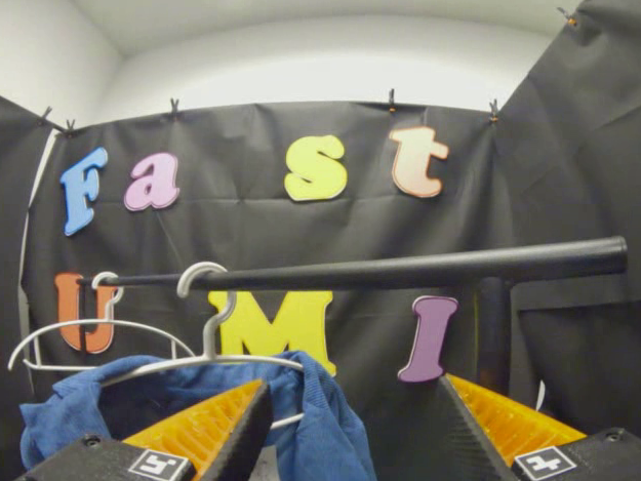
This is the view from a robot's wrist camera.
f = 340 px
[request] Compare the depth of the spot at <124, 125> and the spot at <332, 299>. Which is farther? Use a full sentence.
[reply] When the spot at <124, 125> and the spot at <332, 299> are compared by camera distance, the farther is the spot at <124, 125>.
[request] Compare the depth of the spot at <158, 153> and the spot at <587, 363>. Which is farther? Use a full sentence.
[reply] When the spot at <158, 153> and the spot at <587, 363> are compared by camera distance, the farther is the spot at <158, 153>.
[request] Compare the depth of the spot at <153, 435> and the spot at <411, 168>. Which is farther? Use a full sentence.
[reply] When the spot at <153, 435> and the spot at <411, 168> are compared by camera distance, the farther is the spot at <411, 168>.
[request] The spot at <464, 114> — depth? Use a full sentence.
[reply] Relative to the camera, the spot at <464, 114> sits at a depth of 1.032 metres.
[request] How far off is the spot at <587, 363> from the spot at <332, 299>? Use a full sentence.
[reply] As the crow flies, the spot at <332, 299> to the spot at <587, 363> is 0.648 metres.
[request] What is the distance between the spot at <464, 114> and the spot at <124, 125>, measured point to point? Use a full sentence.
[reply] distance from the spot at <464, 114> to the spot at <124, 125> is roughly 1.172 metres
